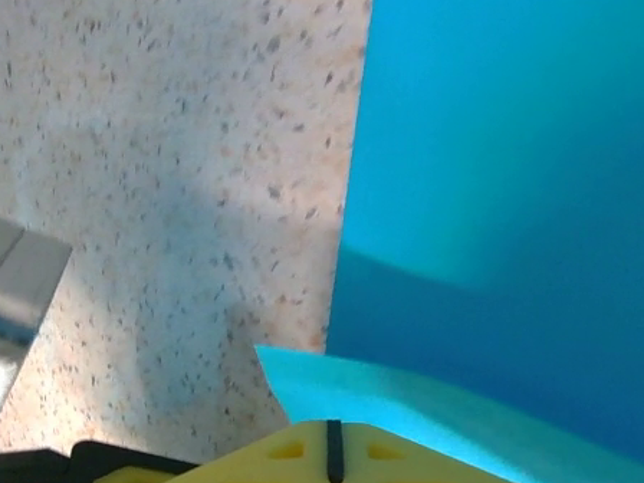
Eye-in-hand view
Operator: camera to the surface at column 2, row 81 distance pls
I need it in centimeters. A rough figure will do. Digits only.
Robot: 22
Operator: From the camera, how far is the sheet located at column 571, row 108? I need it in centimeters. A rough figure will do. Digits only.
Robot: 9
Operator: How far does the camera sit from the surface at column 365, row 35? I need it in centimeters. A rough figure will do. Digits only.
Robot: 12
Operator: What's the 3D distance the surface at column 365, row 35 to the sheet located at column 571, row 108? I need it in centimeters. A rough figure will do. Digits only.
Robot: 5
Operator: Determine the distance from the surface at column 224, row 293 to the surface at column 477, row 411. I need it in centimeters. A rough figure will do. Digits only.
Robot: 8
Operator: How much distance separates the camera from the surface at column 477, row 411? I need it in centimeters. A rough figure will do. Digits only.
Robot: 11
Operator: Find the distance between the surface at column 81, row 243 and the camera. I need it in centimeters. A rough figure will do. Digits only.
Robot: 20
